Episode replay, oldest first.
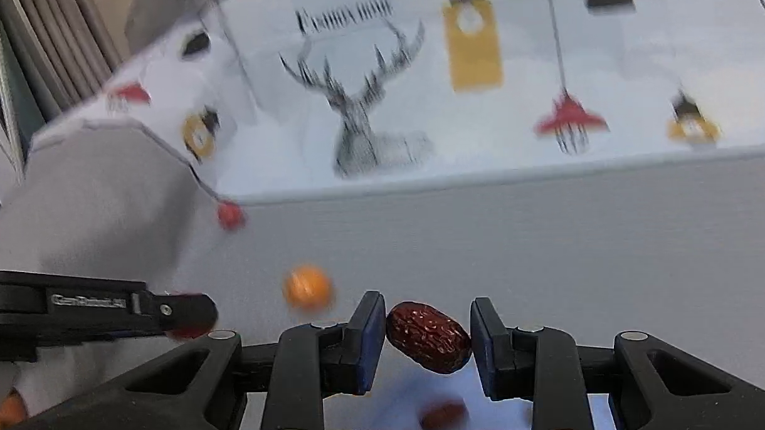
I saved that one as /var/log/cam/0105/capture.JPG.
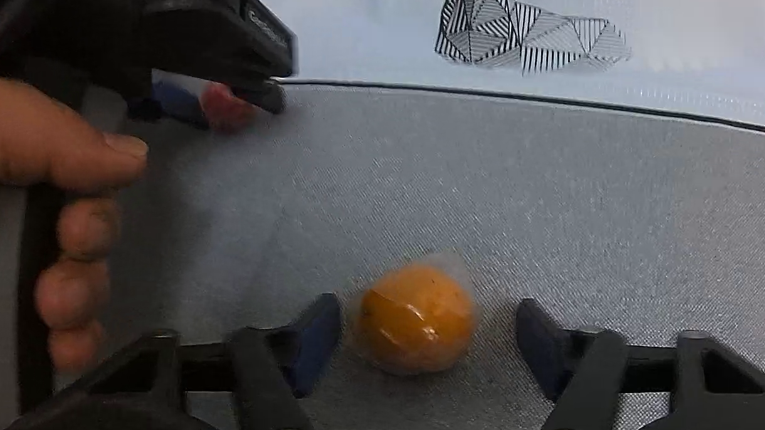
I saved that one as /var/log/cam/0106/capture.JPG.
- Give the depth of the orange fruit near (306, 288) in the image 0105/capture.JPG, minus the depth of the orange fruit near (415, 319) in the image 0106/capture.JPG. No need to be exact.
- 0.24 m
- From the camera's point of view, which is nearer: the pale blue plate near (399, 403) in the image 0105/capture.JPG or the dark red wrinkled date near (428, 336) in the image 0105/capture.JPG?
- the dark red wrinkled date
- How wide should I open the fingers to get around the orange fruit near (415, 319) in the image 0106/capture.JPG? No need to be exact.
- approx. 0.04 m
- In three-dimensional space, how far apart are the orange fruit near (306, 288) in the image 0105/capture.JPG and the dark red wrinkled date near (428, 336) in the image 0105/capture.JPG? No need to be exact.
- approx. 0.27 m
